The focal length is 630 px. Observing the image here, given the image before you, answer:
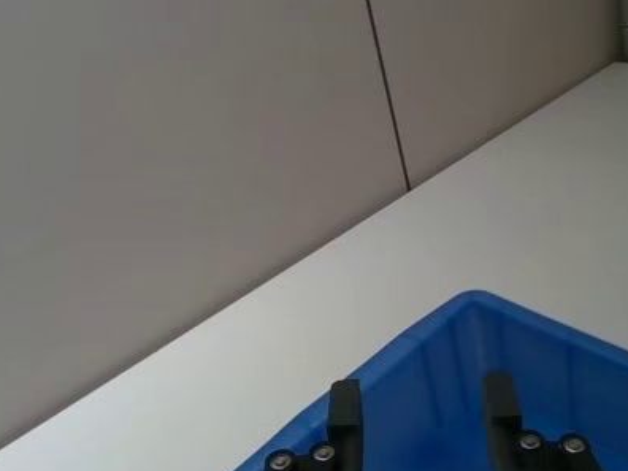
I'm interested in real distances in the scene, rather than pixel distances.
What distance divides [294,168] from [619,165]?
316 mm

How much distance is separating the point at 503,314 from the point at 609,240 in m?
0.202

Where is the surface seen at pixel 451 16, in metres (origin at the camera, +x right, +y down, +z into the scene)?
(0.143, -0.230, 0.631)

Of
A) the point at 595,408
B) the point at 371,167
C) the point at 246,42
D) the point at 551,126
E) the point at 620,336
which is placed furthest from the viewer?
the point at 551,126

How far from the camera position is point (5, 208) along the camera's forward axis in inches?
17.09

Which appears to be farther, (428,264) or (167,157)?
(428,264)

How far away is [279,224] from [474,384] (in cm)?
25.4

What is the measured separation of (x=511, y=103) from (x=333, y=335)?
1.330 feet

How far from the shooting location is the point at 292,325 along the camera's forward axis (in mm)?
499

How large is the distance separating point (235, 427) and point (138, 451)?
0.209ft

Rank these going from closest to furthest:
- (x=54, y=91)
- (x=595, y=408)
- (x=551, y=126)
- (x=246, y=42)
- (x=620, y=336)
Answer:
(x=595, y=408)
(x=620, y=336)
(x=54, y=91)
(x=246, y=42)
(x=551, y=126)

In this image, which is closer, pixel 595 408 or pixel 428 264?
pixel 595 408

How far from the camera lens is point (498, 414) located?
0.161 metres

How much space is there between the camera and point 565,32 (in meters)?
0.750

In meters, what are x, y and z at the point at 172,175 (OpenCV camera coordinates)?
(-0.108, -0.047, 0.497)

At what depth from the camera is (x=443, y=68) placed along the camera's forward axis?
643mm

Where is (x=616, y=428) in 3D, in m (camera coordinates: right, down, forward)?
(0.152, 0.098, 0.305)

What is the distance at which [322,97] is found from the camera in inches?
22.15

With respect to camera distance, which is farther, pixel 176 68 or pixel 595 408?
pixel 176 68

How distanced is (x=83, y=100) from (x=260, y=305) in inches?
8.27

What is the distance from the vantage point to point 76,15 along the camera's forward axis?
42.8cm

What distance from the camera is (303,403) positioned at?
1.383ft

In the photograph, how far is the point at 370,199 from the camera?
628 millimetres
